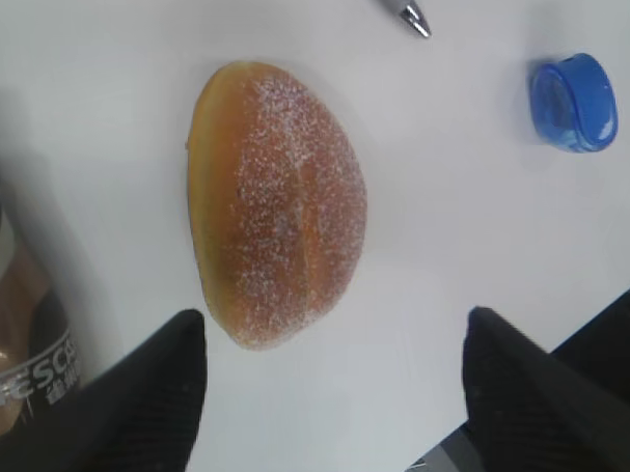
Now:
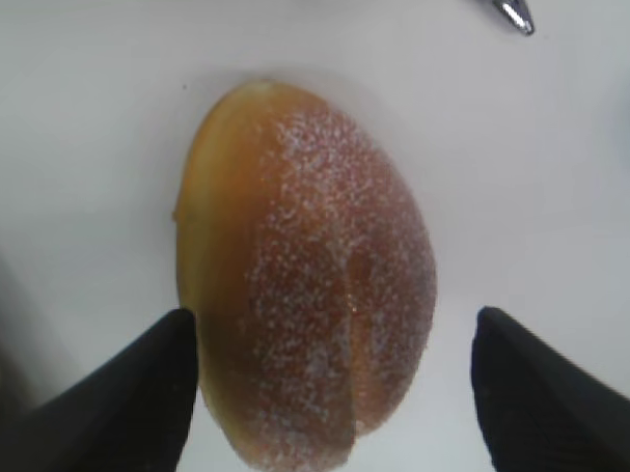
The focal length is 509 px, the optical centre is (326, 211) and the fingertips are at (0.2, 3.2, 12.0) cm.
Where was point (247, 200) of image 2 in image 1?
[235, 126]
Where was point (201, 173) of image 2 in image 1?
[206, 113]
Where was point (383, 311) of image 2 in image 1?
[325, 204]
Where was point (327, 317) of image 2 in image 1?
[286, 196]
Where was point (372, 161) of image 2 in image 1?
[317, 109]
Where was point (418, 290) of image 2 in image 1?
[350, 196]
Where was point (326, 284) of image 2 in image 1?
[286, 175]
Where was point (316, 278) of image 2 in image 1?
[279, 172]
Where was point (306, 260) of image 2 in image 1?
[273, 161]
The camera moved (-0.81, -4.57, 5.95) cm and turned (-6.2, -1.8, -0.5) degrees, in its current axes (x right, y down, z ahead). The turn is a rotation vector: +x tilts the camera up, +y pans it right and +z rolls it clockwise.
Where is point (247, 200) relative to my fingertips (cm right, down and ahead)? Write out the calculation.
Same point in image 1: (235, 126)
Lens distortion: small
Without the rotation = (235, 126) rotated by (6.2, 1.8, 0.5) degrees = (250, 68)
Parallax in y = 68 - 200 = -132 px
Pixels from centre = 68 - 211 = -143 px
Depth = (focal length * move down - pixels from centre * move ahead) / parallax = (509 * (-4.57) - (-143) * 5.95) / (-132) = (-2326.13 - (-850.85)) / (-132) = -1475.28 / (-132) = 11.2 cm
Right of the camera = (x - centre x) * depth / focal length = (247 - 326) * 11.2 / 509 = -1.7 cm
Down from the camera = (y - centre y) * depth / focal length = (200 - 211) * 11.2 / 509 = -0.2 cm
From the fingertips = (right, down, depth) - fingertips = (-1.7, -0.2, 11.2) - (0.2, 3.2, 12.0) = (-1.9, -3.4, -0.8) cm
Between the fingers? no
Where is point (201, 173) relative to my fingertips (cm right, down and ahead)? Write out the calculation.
Same point in image 1: (206, 113)
Lens distortion: small
Without the rotation = (206, 113) rotated by (6.2, 1.8, 0.5) degrees = (221, 54)
Parallax in y = 54 - 173 = -119 px
Pixels from centre = 54 - 211 = -157 px
Depth = (focal length * move down - pixels from centre * move ahead) / parallax = (509 * (-4.57) - (-157) * 5.95) / (-119) = (-2326.13 - (-934.15)) / (-119) = -1391.98 / (-119) = 11.7 cm
Right of the camera = (x - centre x) * depth / focal length = (201 - 326) * 11.7 / 509 = -2.9 cm
Down from the camera = (y - centre y) * depth / focal length = (173 - 211) * 11.7 / 509 = -0.9 cm
From the fingertips = (right, down, depth) - fingertips = (-2.9, -0.9, 11.7) - (0.2, 3.2, 12.0) = (-3.1, -4.1, -0.3) cm
Between the fingers? no
